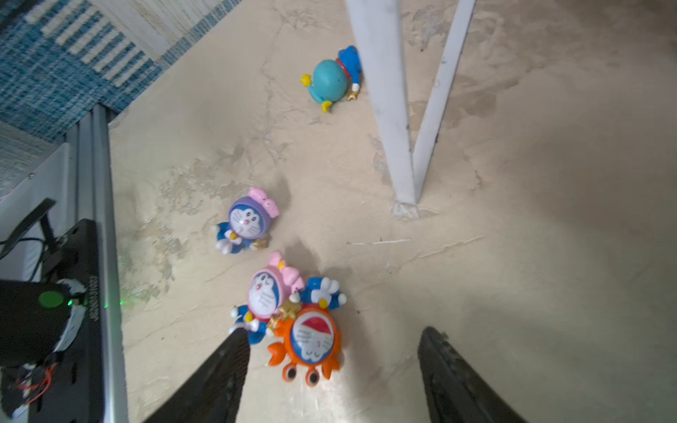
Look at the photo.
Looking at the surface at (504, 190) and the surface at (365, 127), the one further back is the surface at (365, 127).
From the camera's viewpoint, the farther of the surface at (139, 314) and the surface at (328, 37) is the surface at (328, 37).
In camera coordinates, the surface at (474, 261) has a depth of 13.1 centimetres.
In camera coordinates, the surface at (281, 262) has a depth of 14.8 centimetres.
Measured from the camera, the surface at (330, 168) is 18.4 centimetres away.
